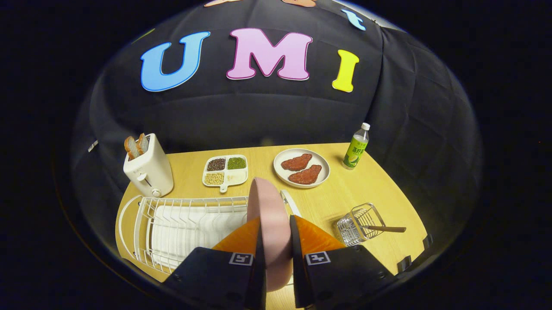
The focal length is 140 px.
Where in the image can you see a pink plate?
[269, 206]

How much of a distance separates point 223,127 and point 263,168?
266mm

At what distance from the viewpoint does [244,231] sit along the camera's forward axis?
0.105m

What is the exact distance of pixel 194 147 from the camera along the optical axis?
54.7 centimetres

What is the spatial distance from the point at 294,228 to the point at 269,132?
22.17 inches

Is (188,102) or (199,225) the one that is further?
(188,102)

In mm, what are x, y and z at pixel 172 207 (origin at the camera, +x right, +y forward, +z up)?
(-299, 288, -149)

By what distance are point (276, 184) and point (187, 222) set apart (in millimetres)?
293

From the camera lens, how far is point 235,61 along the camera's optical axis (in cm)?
36.7

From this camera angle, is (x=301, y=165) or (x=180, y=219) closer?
(x=180, y=219)

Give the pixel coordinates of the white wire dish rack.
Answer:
[181,224]

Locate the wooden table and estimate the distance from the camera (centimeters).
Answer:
[345, 193], 41.9 centimeters

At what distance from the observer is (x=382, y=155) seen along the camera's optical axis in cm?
80.3

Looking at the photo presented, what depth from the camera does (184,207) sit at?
30.0 cm

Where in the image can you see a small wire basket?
(360, 224)

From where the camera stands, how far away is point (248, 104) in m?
0.508

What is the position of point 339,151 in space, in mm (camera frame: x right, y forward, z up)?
(285, 627, 49)

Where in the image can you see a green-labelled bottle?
(357, 148)

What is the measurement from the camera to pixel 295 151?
1.810 feet

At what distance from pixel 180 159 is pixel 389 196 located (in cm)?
83.1

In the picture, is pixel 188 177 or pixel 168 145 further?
pixel 168 145

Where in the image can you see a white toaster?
(149,170)

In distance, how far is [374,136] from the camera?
2.707 ft
